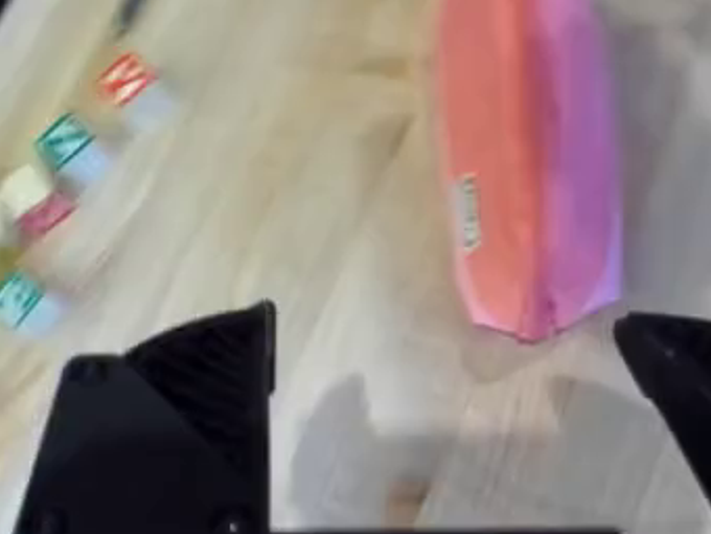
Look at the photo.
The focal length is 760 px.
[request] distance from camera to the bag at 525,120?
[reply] Around 343 mm.
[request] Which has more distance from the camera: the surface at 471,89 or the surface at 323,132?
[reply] The surface at 323,132.
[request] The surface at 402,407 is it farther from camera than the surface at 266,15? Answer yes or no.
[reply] No.
